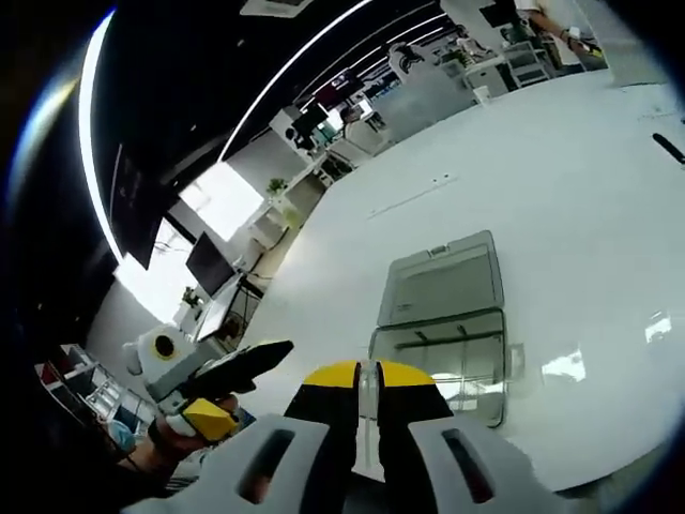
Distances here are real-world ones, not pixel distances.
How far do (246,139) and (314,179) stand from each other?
7.944ft

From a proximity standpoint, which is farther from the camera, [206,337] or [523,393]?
[206,337]

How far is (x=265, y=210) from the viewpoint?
423.4 centimetres

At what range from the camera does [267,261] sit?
4.09m

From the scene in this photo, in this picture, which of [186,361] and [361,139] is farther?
[361,139]

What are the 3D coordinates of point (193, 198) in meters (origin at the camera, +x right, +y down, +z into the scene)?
(-3.490, -1.314, 3.637)

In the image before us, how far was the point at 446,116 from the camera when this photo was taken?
930 millimetres

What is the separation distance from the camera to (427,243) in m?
0.40

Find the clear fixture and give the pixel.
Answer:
(441, 359)

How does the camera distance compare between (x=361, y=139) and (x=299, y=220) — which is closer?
(x=361, y=139)

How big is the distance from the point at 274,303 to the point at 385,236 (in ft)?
1.41

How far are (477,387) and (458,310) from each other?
0.330ft

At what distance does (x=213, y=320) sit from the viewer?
0.73m

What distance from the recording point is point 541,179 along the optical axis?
0.942 ft

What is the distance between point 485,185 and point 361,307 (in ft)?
1.13

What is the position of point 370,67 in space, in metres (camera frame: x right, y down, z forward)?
(0.252, -4.587, 3.889)

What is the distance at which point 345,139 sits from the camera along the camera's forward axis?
205.3cm

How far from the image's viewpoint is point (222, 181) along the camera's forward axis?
414.3 centimetres

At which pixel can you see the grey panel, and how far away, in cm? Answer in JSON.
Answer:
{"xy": [441, 281], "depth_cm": 31.0}
